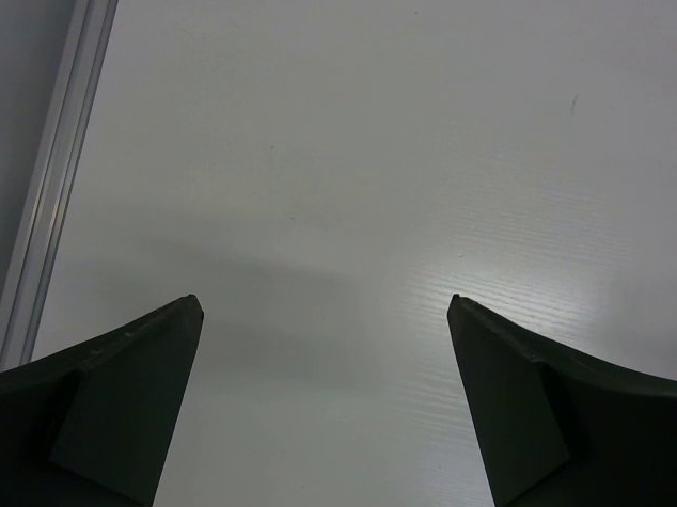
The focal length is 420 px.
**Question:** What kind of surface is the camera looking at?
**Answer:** A plain, pale grey surface

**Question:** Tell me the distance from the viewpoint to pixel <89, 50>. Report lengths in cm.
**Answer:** Approx. 30.8 centimeters

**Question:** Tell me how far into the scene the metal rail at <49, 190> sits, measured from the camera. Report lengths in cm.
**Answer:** Approx. 30.5 centimeters

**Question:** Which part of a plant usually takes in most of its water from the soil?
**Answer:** The roots take in most of a plant's water from the soil.

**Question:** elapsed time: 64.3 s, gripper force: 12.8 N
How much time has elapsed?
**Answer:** The elapsed time is 64.3 s.

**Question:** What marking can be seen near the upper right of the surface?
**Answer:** There is a short, thin dark scratch or mark there.

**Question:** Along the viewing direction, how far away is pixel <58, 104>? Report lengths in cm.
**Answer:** Approx. 30.9 centimeters

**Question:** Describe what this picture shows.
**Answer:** Two dark gripper fingers reach in from the bottom corners over an empty pale grey surface, with a metallic strip running along the left side.

